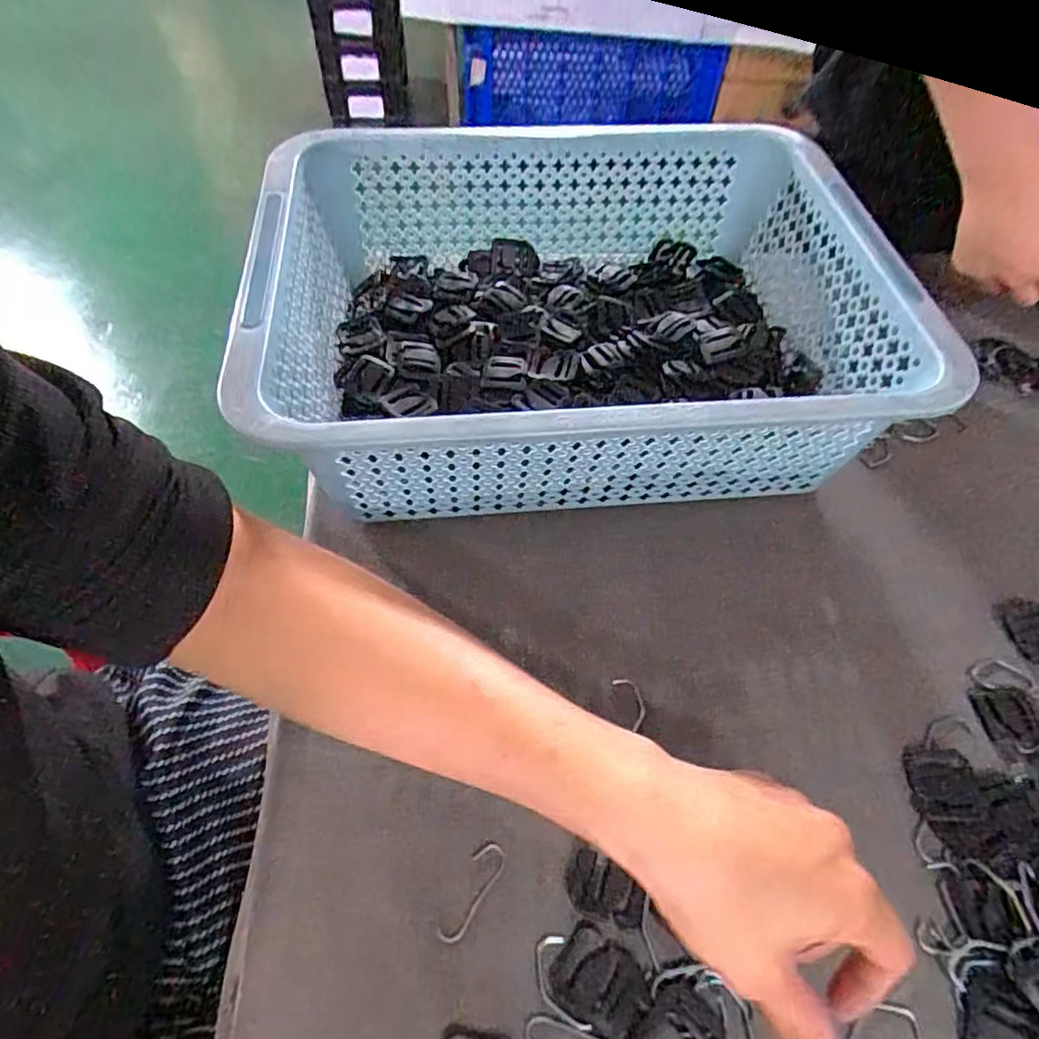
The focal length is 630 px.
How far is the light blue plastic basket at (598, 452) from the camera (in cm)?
43.2
